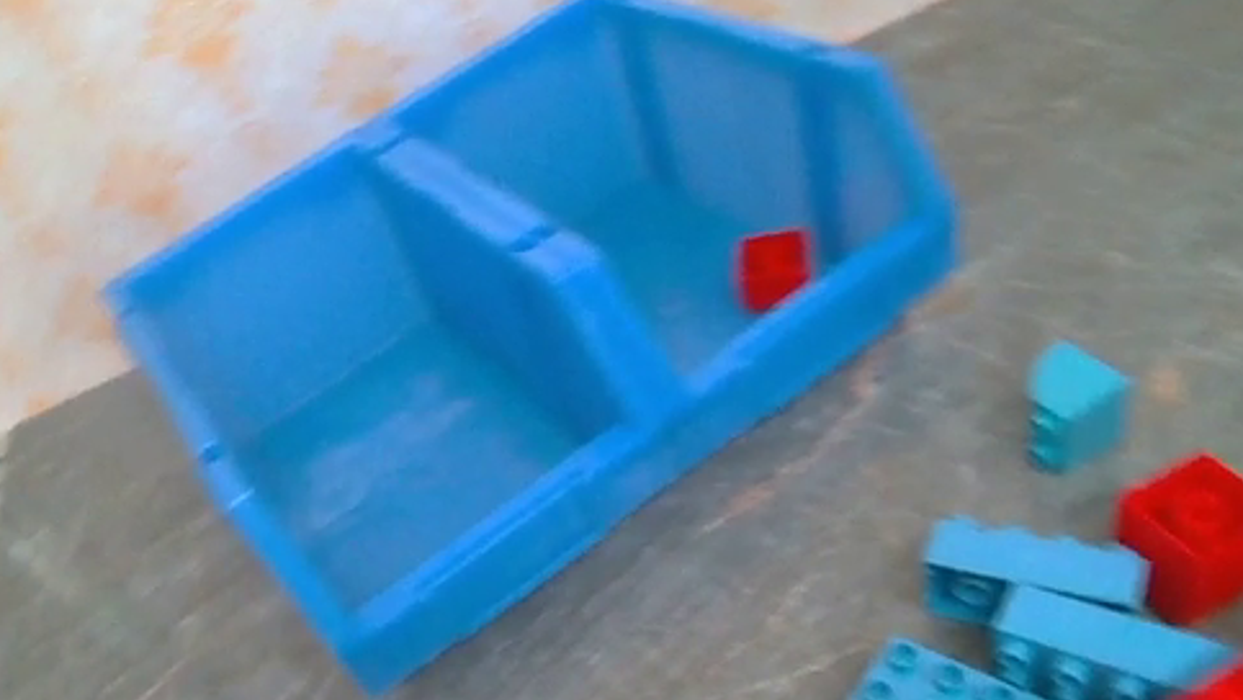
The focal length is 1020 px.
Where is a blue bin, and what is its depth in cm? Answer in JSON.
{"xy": [467, 333], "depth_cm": 54.2}
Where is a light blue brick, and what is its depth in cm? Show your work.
Pixel: (1077, 395)
Opposite edges: (1080, 348), (1080, 464)
Apparent size = 464 − 348 = 116 px
True size ≈ 4.3 cm
Depth = focal length × true size / apparent size = 1020 × 4.3 / 116 = 37.8 cm
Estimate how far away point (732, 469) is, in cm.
43.3
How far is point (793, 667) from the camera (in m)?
0.363
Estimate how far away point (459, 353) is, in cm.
54.1
